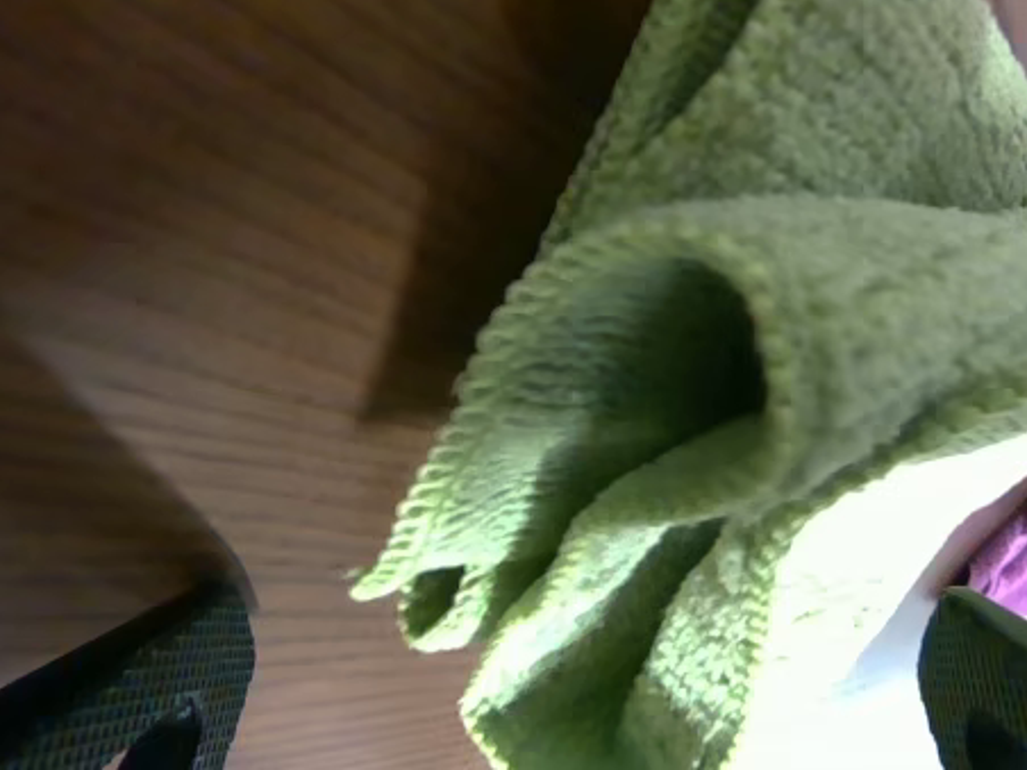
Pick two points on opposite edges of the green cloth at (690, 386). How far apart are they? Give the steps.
Real size ≈ 12.9 cm
Endpoints: (416, 646), (1022, 73)
Size in pixels = √((1022 − 416)² + (646 − 73)²) = 834 px
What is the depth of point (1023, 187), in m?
0.13
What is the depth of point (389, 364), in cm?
9.3
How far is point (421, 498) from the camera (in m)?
0.07
